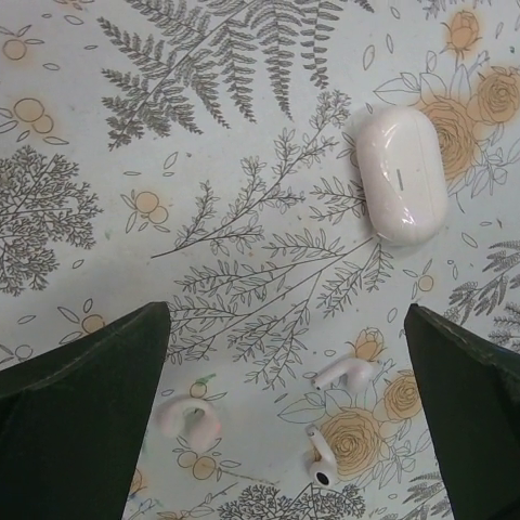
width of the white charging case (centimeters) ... 3.8
